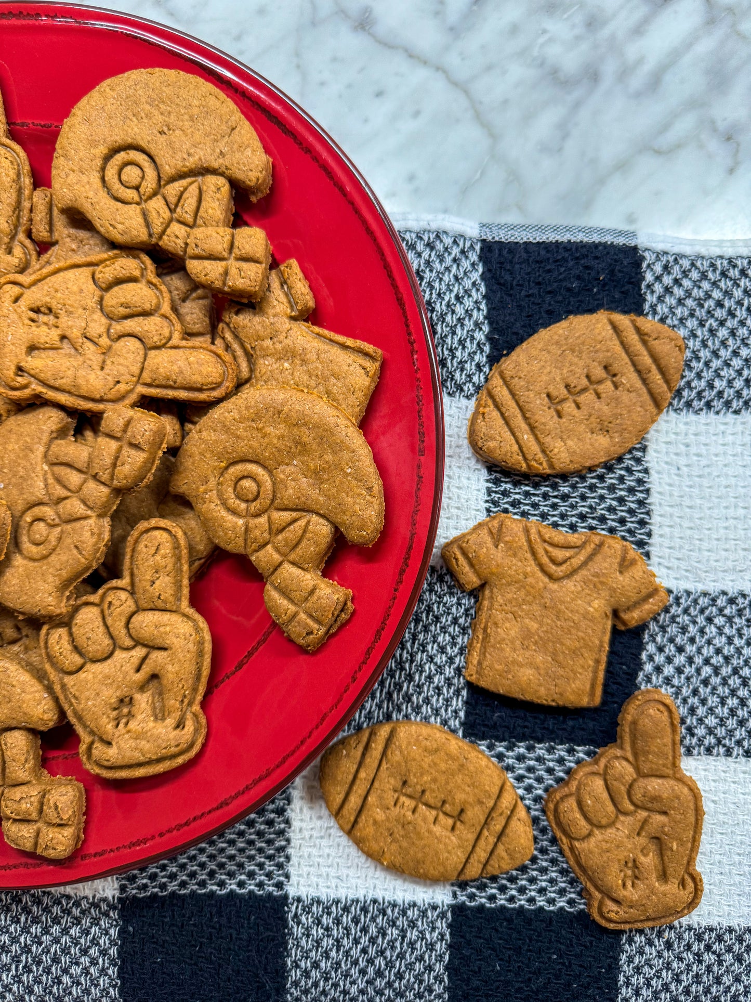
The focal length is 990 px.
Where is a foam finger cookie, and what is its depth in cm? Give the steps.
Pixel: (135, 661)
Edges: (121, 778), (151, 519)
Apparent span = sqrt((151 - 121)**2 + (778 - 519)**2) = 261 px
Physical span ~ 8.8 cm
Distance = focal length * physical span / apparent span = 990 * 8.8 / 261 = 33.4 cm
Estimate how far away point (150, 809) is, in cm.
34.1
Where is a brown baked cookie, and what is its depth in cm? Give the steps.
Pixel: (284, 498)
Edges: (245, 388), (333, 630)
Apparent span = sqrt((333 - 245)**2 + (630 - 388)**2) = 258 px
Physical span ~ 8.6 cm
Distance = focal length * physical span / apparent span = 990 * 8.6 / 258 = 33.0 cm
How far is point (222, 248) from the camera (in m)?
0.325
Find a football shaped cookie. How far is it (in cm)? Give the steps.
Pixel: (424, 803)
Edges: (323, 758), (531, 849)
Apparent span = sqrt((531 - 323)**2 + (849 - 758)**2) = 227 px
Physical span ~ 8.5 cm
Distance = focal length * physical span / apparent span = 990 * 8.5 / 227 = 37.1 cm
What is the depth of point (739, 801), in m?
0.387
